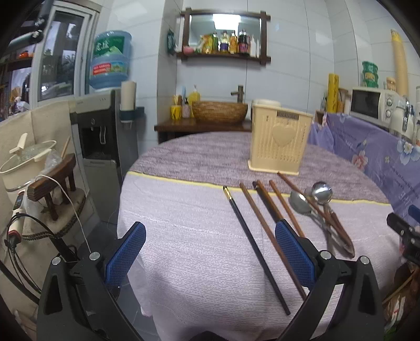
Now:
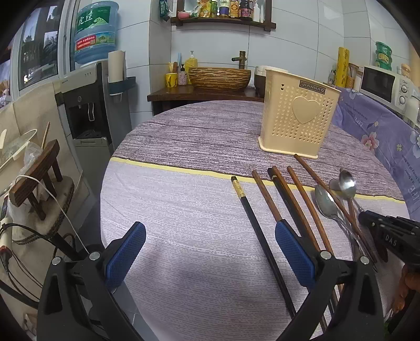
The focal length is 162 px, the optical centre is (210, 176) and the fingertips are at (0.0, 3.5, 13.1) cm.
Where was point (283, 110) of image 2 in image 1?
[265, 136]
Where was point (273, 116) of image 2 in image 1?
[257, 141]
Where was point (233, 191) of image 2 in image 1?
[224, 196]
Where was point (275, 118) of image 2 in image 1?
[259, 143]
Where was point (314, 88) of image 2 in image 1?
[289, 115]
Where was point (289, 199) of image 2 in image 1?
[268, 202]
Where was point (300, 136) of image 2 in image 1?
[281, 157]
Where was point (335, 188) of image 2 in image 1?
[309, 195]
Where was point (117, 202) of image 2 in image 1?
[136, 201]
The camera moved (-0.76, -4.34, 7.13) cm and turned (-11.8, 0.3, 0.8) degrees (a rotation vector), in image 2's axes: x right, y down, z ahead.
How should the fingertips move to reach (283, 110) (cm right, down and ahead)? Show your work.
In image 1: (265, 136)
Lens distortion: too large to triangulate
Depth by eye ≈ 24.0 cm
Right of the camera ≈ 12.6 cm
Down from the camera ≈ -11.3 cm
Offset = (right, down, depth) - fingertips = (12.6, -11.3, 24.0) - (0.0, 3.5, 13.1) = (12.6, -14.8, 10.9) cm
Would the fingertips close on that exact spot? no
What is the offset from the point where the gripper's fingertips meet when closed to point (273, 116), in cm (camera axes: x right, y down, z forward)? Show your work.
In image 1: (257, 141)
Lens distortion: too large to triangulate
Depth by eye ≈ 25.2 cm
Right of the camera ≈ 10.9 cm
Down from the camera ≈ -10.4 cm
Offset = (right, down, depth) - fingertips = (10.9, -10.4, 25.2) - (0.0, 3.5, 13.1) = (10.9, -13.9, 12.1) cm
Would the fingertips close on that exact spot? no
